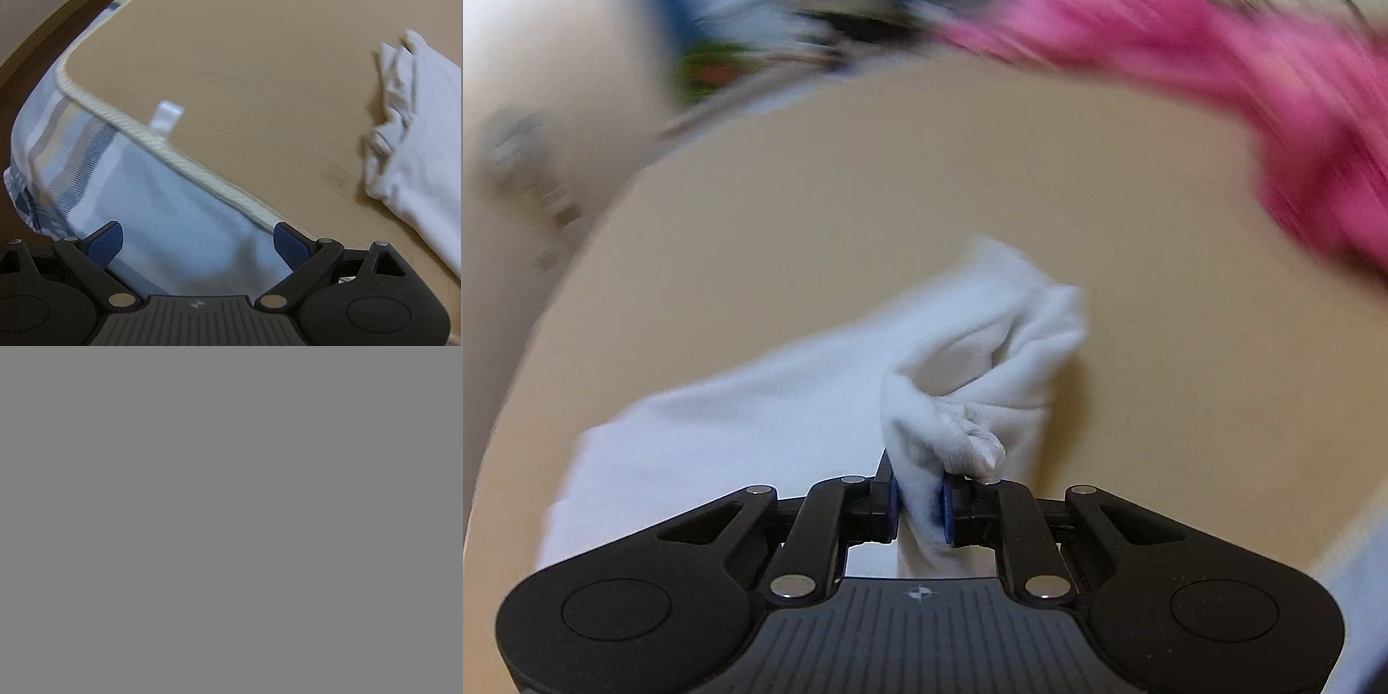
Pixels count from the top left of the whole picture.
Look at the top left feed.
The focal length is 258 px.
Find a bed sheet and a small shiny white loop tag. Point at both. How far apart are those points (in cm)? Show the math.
Bed sheet: at (75, 153), depth ≈ 23.4 cm
Small shiny white loop tag: at (166, 115), depth ≈ 24.0 cm
Offset across the image ≈ 9.7 cm
Depth offset = 24.0 - 23.4 = 0.6 cm
Total distance = √(offset across the image² + depth offset²) = √(9.7² + 0.6²) = 9.7 cm
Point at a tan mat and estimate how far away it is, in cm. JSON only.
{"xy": [242, 52], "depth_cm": 26.1}
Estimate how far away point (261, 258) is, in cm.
19.9
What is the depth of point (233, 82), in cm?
25.0
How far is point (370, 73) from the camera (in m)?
0.25
